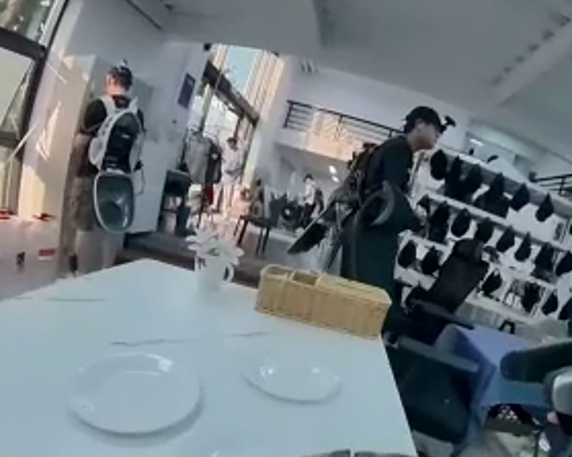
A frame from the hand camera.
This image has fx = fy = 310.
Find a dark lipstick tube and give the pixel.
I can't see the dark lipstick tube here.

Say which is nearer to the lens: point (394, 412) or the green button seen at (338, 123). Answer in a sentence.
I don't see any green button in this image.

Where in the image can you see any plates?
(136, 394)

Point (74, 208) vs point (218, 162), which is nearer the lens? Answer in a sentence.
It's point (74, 208).

